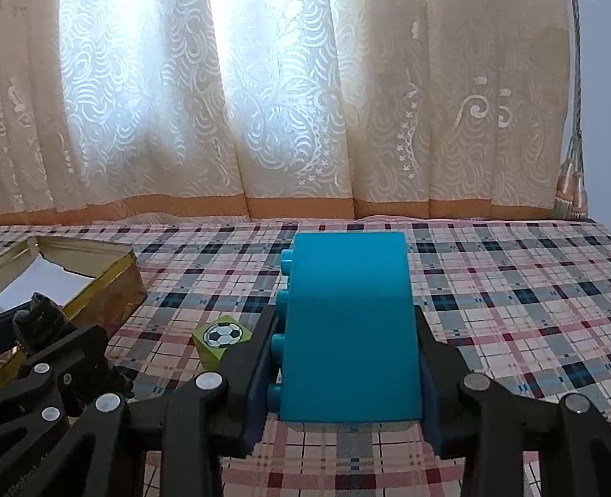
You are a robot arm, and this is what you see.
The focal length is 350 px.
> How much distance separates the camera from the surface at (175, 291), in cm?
33.5
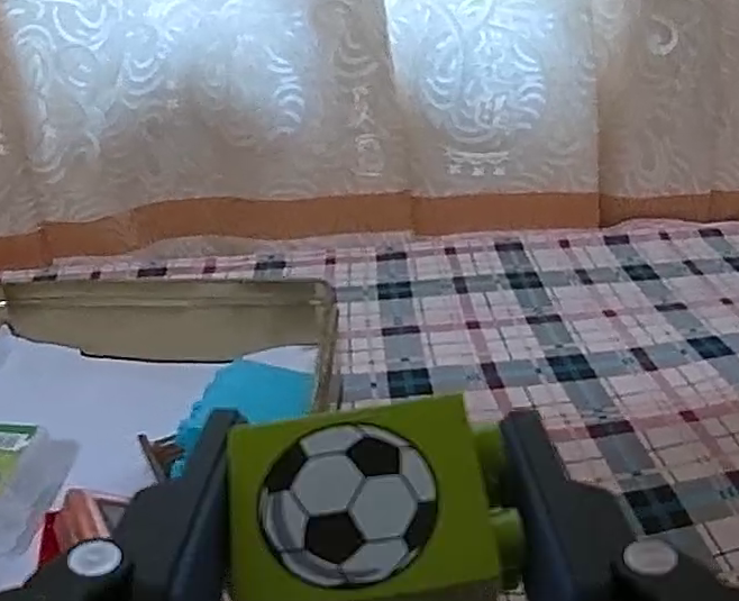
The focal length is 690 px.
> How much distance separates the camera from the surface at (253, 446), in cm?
10.5
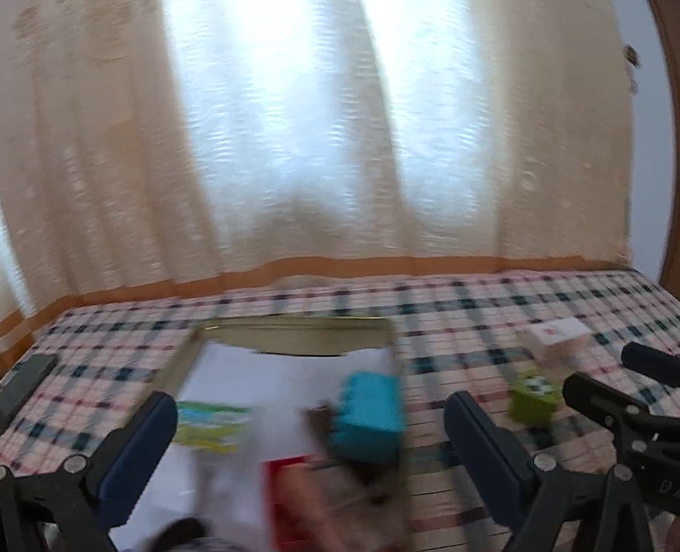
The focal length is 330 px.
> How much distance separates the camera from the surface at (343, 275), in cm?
48.9
